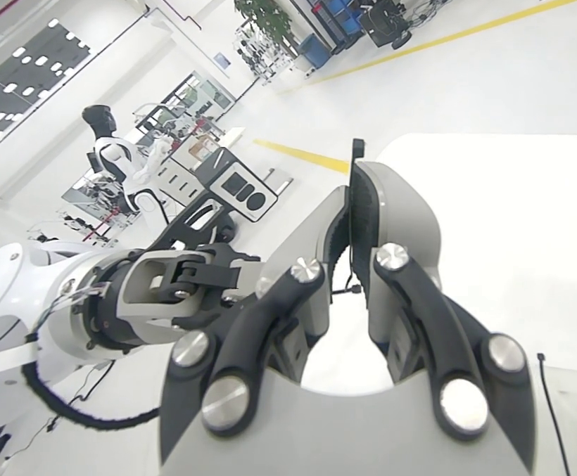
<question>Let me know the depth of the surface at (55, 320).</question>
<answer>About 0.26 metres from the camera.</answer>
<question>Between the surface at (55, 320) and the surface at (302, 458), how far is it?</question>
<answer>roughly 0.25 metres</answer>
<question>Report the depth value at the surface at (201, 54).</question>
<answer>Estimated at 6.10 metres.</answer>
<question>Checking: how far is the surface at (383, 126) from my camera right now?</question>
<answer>Approximately 2.24 metres.</answer>
